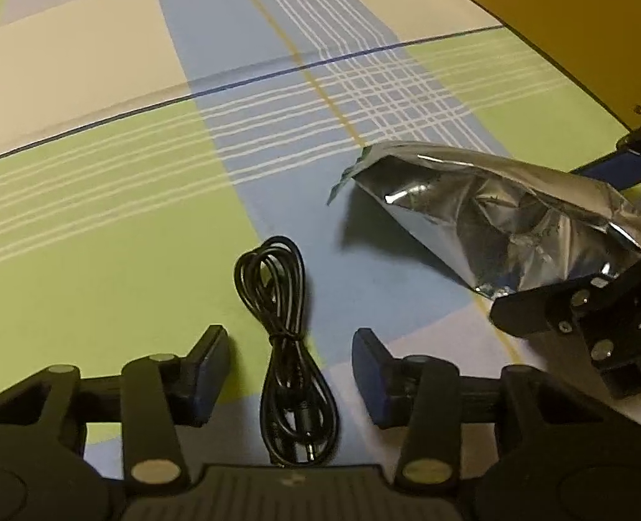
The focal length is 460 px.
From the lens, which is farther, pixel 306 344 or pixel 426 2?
pixel 426 2

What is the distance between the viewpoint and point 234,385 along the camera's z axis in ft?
0.53

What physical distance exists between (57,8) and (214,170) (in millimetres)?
245

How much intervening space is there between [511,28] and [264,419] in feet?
1.11

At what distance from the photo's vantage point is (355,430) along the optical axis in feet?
0.51

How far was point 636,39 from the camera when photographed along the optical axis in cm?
22.0

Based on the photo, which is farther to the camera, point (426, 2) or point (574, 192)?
point (426, 2)

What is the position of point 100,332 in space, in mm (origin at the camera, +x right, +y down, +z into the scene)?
(-88, 30, 170)

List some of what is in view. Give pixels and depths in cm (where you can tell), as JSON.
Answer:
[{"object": "coiled black cable", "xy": [290, 352]}, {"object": "plaid tablecloth", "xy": [79, 176], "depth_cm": 21.1}, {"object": "crumpled silver foil pouch", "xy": [502, 214], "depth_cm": 15.3}]

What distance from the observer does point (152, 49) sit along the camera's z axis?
0.881ft

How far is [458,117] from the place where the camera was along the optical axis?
0.25 meters

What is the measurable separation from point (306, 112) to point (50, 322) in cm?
16.8

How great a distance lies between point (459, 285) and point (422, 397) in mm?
113

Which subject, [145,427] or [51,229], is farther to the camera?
[51,229]

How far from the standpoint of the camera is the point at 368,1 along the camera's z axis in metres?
0.32

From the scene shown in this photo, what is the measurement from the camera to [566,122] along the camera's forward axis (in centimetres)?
26.0

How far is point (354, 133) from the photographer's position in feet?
0.78

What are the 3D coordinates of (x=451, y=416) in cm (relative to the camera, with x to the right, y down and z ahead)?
(2.4, 2.9, 8.0)
